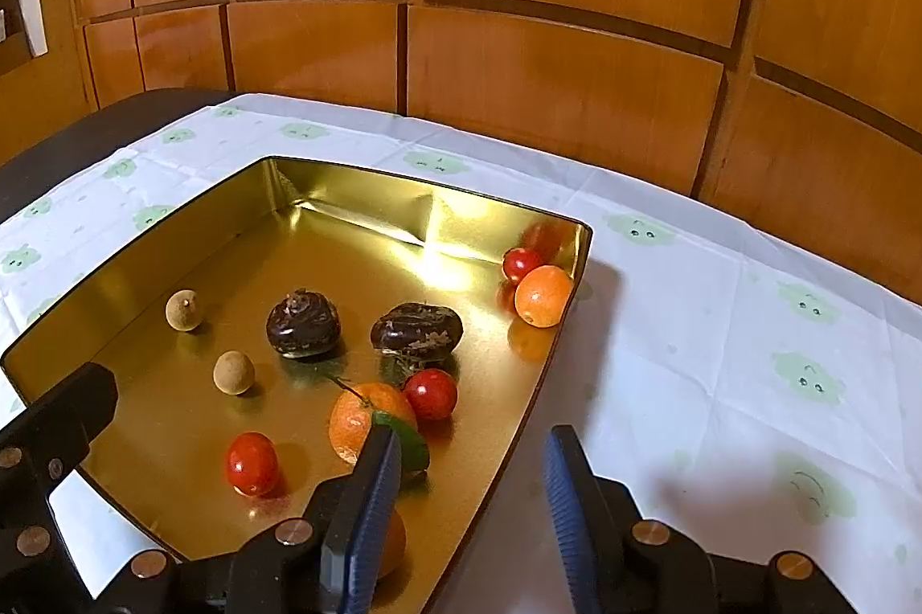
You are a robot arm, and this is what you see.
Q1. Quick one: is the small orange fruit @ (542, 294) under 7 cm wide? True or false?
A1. True.

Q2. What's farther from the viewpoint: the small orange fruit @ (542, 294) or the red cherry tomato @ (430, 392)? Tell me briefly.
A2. Looks like the small orange fruit.

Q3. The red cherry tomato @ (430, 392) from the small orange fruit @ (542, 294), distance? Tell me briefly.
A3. The distance is about 9.6 cm.

